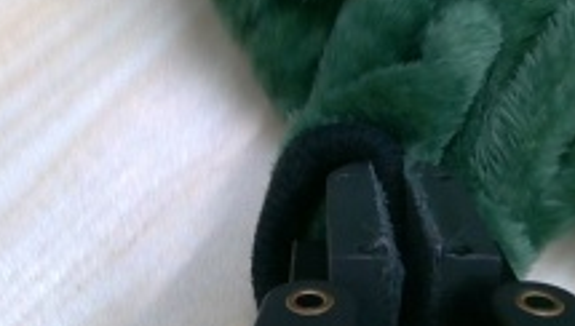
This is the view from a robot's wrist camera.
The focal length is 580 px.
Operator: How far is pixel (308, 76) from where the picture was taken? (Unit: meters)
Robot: About 0.116 meters
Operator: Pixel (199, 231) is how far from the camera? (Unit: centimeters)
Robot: About 12.5 centimeters
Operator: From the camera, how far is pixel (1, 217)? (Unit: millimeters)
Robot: About 124 millimeters
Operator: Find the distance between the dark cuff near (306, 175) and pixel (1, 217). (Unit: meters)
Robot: About 0.068 meters
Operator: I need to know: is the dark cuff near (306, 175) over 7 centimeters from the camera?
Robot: Yes
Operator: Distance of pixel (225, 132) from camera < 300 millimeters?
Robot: Yes
